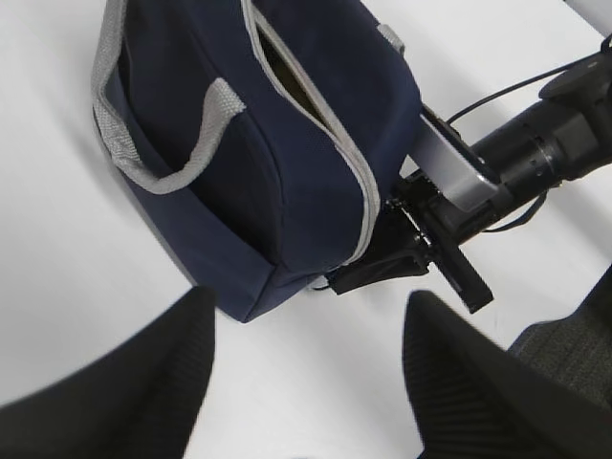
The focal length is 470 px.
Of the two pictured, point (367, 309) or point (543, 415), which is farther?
point (367, 309)

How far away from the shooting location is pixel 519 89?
525mm

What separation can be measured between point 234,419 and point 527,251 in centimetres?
29.3

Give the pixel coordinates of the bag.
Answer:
[288, 143]

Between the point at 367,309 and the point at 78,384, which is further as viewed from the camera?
the point at 367,309

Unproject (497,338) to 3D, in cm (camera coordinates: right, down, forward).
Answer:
(15.8, 10.3, 39.1)

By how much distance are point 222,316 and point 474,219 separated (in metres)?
0.196

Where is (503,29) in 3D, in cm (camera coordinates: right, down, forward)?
(23.6, -22.1, 56.7)

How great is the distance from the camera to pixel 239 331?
0.355 metres

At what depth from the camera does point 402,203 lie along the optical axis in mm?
295

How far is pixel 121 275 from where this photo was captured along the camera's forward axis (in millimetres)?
357

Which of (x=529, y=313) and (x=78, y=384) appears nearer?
(x=78, y=384)

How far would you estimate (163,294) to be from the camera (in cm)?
35.7

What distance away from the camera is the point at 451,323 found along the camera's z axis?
9.9cm

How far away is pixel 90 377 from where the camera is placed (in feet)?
0.244

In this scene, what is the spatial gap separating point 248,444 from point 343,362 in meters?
0.088

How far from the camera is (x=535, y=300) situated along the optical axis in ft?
1.352

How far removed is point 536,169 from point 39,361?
1.129ft
